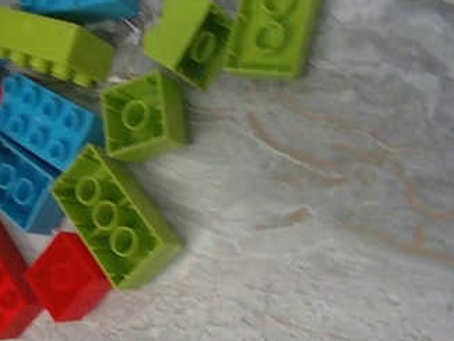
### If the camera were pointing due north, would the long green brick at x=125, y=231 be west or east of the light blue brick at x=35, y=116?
east

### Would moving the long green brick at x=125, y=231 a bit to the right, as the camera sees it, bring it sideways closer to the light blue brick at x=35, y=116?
no

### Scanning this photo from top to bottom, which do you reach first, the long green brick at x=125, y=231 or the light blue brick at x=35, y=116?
the light blue brick

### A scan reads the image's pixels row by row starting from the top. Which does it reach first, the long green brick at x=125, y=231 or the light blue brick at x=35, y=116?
the light blue brick

